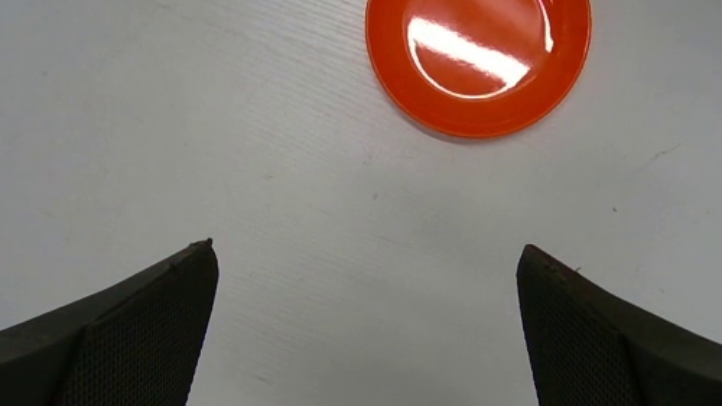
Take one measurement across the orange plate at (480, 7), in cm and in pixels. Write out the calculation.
Actual size ≈ 15.3 cm
Edges: (366, 23), (589, 23)
Size in the image = 589 − 366 = 223 px
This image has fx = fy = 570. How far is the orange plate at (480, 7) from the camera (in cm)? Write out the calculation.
Depth = focal length × actual size ÷ size in the image = 570 × 15.3 ÷ 223 = 39.1 cm
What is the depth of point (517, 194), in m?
0.401
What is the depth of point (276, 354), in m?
0.415
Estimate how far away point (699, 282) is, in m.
0.399
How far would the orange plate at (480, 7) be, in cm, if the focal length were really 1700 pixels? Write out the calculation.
Depth = focal length × actual size ÷ size in the image = 1700 × 15.3 ÷ 223 = 116.6 cm
